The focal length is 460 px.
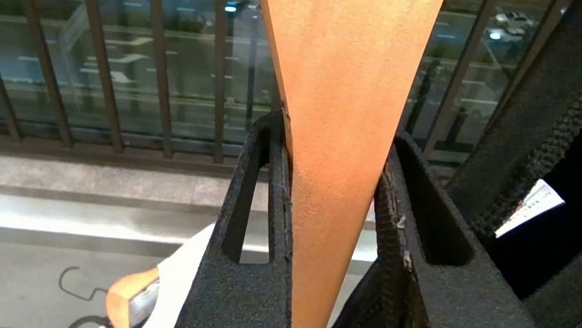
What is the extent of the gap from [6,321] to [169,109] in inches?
26.34

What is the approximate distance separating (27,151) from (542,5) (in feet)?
3.899

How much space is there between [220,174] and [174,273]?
0.326 meters

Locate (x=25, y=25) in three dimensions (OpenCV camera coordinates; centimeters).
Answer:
(-54.6, -28.4, 92.0)

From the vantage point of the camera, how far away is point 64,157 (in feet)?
3.735

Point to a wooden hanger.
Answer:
(346, 26)

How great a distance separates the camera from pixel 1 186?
1090mm

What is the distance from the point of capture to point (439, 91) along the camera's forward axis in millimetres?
998

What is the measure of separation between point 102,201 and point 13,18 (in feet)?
1.465

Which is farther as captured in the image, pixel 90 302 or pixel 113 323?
pixel 90 302

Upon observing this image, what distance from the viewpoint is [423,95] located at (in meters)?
1.011

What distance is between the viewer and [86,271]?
1247 millimetres

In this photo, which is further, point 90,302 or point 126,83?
point 90,302

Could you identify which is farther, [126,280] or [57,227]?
[57,227]

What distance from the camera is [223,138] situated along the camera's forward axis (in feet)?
3.601

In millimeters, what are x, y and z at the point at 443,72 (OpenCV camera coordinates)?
(327, -196, 959)

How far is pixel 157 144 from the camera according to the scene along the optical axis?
1132mm

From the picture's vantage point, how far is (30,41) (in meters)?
0.950
